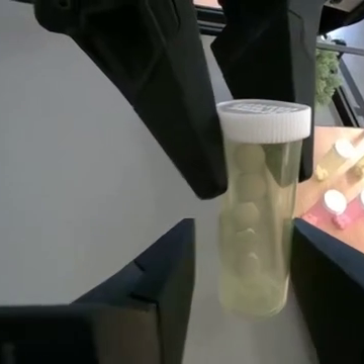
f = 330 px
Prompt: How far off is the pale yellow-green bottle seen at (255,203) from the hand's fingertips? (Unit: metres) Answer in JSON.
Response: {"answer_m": 0.026}

